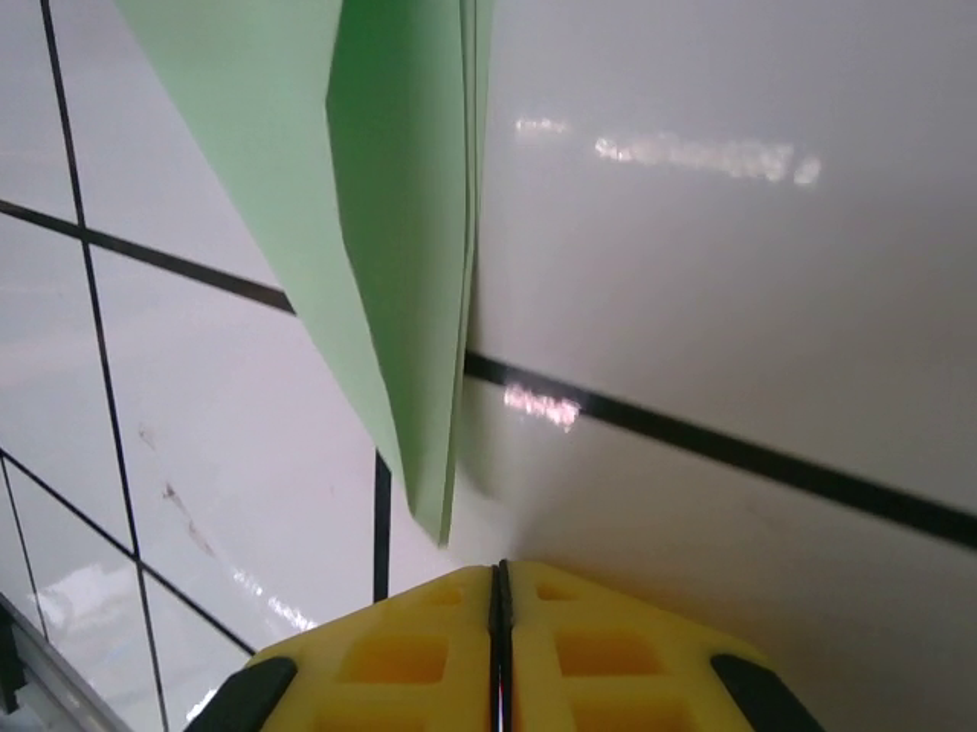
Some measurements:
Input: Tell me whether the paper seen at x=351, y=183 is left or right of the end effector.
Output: left
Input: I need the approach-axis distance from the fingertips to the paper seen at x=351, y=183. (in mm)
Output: about 27mm
